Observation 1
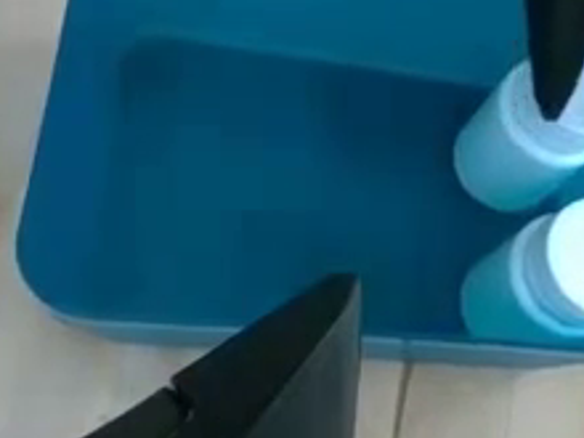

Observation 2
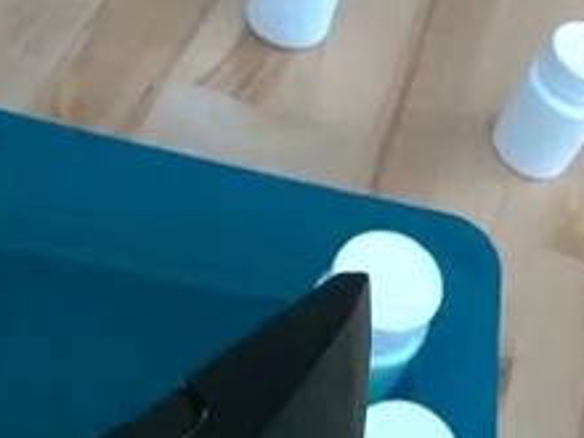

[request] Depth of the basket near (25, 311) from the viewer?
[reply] 12.9 inches
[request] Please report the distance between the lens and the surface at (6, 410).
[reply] 12.1 inches
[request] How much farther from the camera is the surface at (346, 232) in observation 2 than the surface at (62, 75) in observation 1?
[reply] 2.2 inches
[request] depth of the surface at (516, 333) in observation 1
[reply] 10.4 inches
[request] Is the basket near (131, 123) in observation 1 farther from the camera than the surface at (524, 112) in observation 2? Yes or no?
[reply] No
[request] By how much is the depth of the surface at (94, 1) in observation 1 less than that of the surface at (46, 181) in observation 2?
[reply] 1.6 inches
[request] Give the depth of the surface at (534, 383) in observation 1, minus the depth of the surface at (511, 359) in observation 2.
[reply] -1.8 inches
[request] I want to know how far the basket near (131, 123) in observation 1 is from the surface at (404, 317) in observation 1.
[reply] 4.5 inches
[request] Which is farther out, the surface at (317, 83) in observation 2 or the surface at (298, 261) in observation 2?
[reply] The surface at (317, 83) in observation 2
